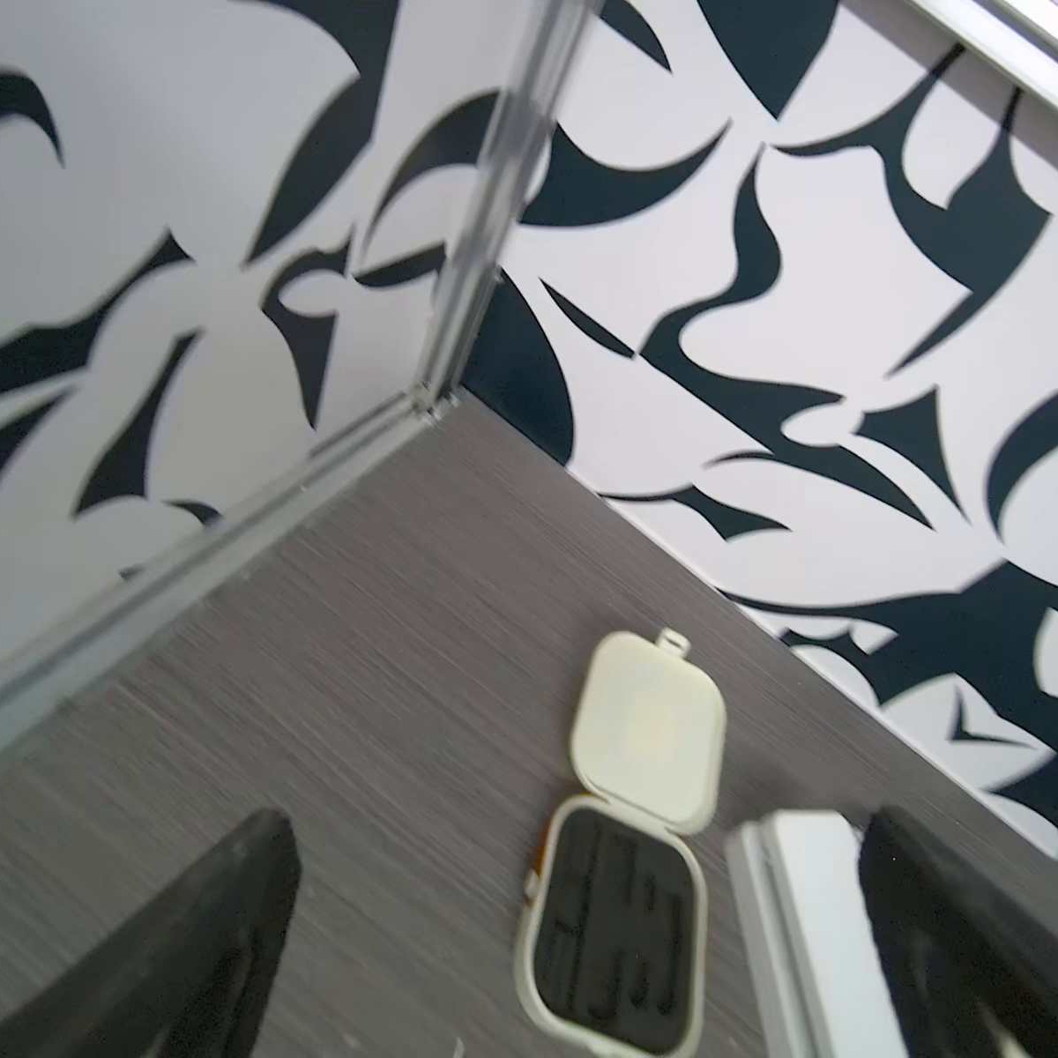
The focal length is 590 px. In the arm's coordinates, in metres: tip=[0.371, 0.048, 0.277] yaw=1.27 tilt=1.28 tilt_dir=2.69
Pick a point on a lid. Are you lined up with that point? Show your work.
Lid: pixel (653, 714)
Spot straight below the gripper: (300, 1027)
Error right in the image ≈ 0.182 m
Error up in the image ≈ 0.160 m
Image right, in the arm's axes = (cos(yaw), sin(yaw)) = (cos(1.27), sin(1.27)) = (0.296, 0.955)
Image up, in the arm's axes = (-sin(yaw), cos(yaw)) = (-0.955, 0.296)
Move = error right × image right + error up × image up = 0.182 × (0.296, 0.955) + 0.160 × (-0.955, 0.296) = (-0.099, 0.221) m
Target = tip + move = (0.371, 0.048) + (-0.099, 0.221) = (0.272, 0.269) m
Length of the move = √((-0.099)² + 0.221²) = 0.242 m
Lined up (within 0.02 m)? 0.242 ≥ 0.02, so no
